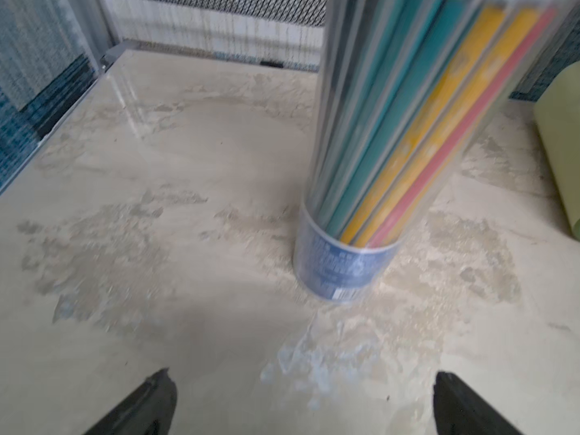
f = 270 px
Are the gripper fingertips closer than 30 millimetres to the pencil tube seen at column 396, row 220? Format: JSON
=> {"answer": false}
